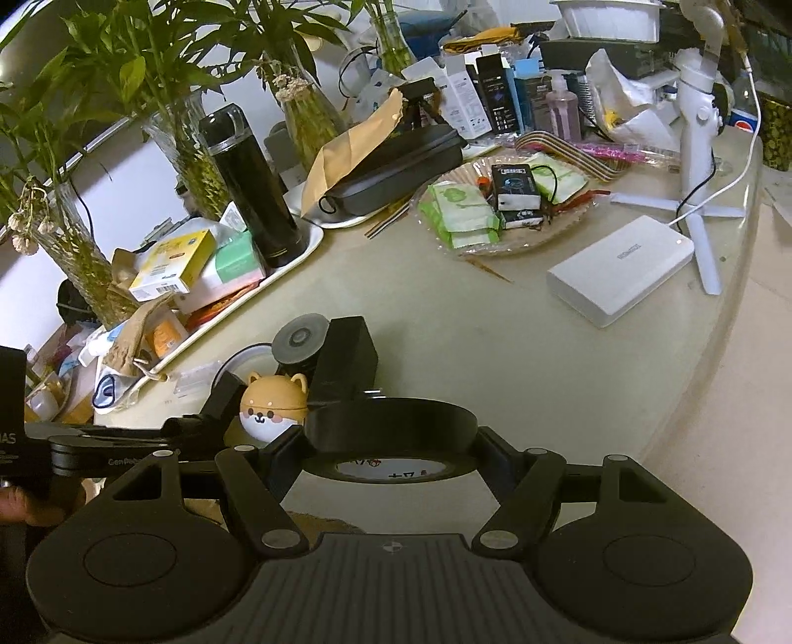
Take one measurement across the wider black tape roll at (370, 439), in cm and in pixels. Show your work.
Actual size: about 5.1 cm
Edge pixels: (309, 440), (472, 440)
Apparent size = 472 - 309 = 163 px
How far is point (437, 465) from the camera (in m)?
0.120
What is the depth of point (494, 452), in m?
0.108
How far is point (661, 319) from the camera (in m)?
0.258
